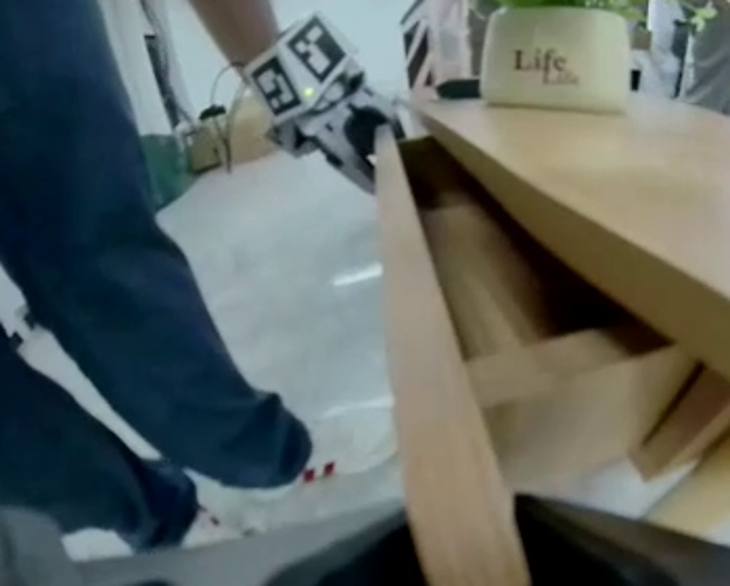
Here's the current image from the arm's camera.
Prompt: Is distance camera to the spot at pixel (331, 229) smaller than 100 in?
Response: yes

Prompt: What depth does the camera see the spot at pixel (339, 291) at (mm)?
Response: 948

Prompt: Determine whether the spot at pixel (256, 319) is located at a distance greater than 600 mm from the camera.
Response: yes

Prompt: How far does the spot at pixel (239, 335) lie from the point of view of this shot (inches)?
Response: 37.6

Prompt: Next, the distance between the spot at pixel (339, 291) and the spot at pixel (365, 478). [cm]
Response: 56.9

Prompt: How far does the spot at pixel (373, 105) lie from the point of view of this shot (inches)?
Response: 14.1

